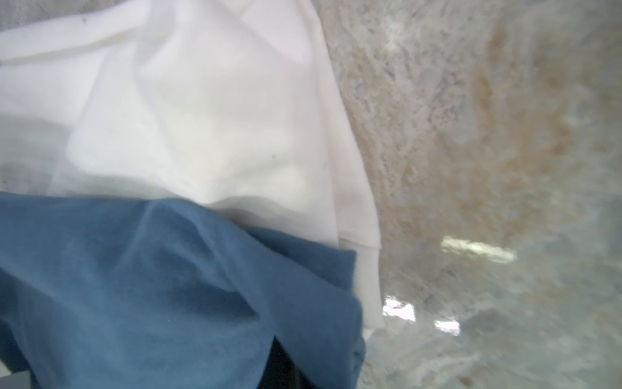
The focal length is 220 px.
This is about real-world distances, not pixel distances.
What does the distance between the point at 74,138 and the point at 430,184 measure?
6.38 inches

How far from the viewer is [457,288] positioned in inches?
3.32

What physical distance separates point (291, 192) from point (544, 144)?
84mm

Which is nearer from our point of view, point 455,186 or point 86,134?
point 455,186

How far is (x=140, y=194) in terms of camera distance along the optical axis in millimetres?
105

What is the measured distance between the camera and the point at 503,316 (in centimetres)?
8.1

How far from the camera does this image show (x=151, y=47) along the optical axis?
88mm

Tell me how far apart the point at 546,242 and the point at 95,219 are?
0.182 m

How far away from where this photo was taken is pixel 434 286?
0.285 feet

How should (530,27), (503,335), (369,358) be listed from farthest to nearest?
(369,358) > (503,335) > (530,27)

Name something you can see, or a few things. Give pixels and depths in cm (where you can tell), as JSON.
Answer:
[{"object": "blue cloth", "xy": [135, 286]}, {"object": "white shirt", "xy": [201, 117], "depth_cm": 8.9}]

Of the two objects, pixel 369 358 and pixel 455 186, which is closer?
pixel 455 186

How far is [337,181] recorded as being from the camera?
0.288 feet

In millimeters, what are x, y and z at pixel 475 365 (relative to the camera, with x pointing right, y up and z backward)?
(72, -65, -89)

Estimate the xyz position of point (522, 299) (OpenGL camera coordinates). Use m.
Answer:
(0.080, -0.035, -0.078)

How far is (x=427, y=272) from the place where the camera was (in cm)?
8.6

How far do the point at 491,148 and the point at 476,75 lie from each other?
2.2cm

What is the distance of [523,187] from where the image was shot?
0.071m
